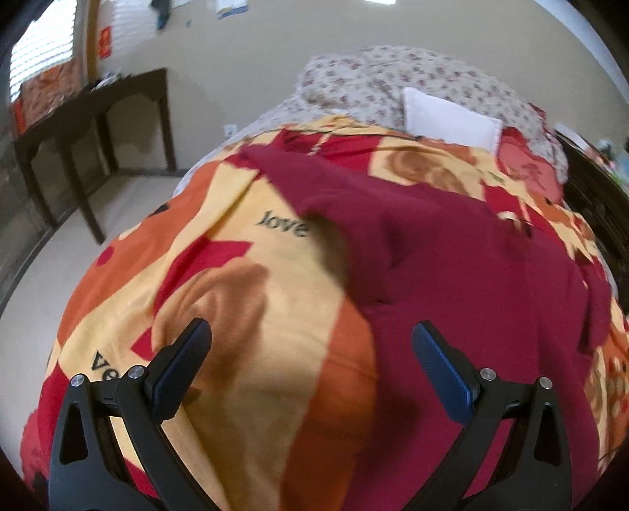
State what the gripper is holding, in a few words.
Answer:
Nothing; its jaws are open.
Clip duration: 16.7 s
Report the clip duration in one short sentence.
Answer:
The clip duration is 16.7 s.
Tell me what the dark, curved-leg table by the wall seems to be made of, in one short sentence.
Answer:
It seems to be made of dark wood.
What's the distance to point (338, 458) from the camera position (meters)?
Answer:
Roughly 0.124 metres
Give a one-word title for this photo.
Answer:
Bedroom
